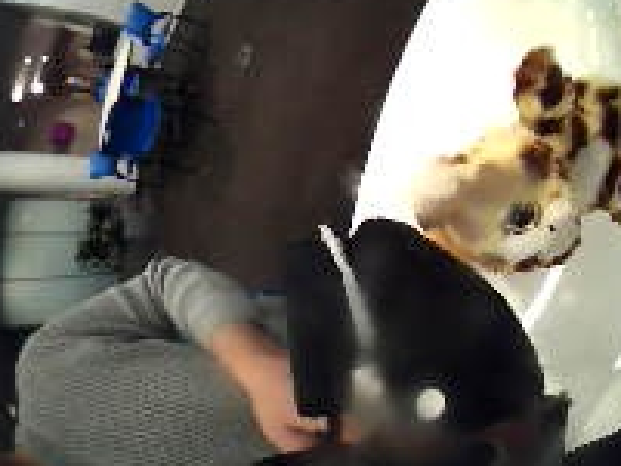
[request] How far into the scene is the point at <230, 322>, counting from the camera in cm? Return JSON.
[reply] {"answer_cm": 24.8}
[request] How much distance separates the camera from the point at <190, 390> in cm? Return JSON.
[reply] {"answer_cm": 21.6}
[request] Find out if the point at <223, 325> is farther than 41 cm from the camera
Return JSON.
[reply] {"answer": false}
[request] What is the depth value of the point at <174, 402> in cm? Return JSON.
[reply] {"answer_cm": 20.1}
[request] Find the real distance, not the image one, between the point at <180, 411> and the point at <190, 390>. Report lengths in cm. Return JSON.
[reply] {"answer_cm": 2.7}
